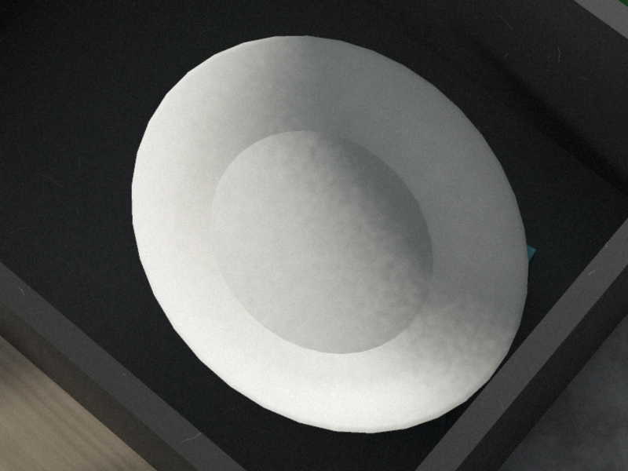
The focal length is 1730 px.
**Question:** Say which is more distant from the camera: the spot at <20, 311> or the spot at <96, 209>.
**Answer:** spot at <96, 209>

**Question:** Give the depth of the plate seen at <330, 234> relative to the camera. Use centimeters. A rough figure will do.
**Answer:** 88

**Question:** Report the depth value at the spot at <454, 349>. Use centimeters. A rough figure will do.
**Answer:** 87

